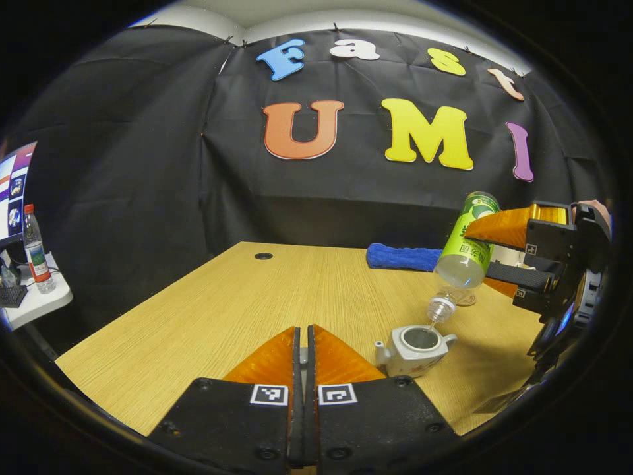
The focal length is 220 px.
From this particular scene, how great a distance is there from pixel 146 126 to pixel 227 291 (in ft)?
2.262

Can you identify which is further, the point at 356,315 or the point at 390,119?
the point at 390,119

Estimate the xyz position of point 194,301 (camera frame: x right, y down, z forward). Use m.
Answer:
(-0.214, 0.128, 0.310)

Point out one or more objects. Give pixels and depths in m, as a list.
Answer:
- open teapot (415, 348): 0.156 m
- bench (249, 310): 0.311 m

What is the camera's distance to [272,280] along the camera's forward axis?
0.437 m

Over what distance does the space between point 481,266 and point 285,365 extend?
7.77 inches

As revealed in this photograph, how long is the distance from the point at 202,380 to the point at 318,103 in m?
0.861

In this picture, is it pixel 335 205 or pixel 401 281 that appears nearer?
pixel 401 281

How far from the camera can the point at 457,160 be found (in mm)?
556

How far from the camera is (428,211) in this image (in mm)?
620

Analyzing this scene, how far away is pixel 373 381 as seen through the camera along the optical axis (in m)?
0.067

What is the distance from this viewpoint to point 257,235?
77.2 cm

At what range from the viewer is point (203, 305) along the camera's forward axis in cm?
30.5

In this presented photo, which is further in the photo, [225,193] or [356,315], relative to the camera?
[225,193]

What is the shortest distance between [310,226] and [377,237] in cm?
23.0

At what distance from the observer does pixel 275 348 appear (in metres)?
0.109

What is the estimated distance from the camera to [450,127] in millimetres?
531

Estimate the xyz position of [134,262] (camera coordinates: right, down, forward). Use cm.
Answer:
(-61.4, 9.3, 51.1)
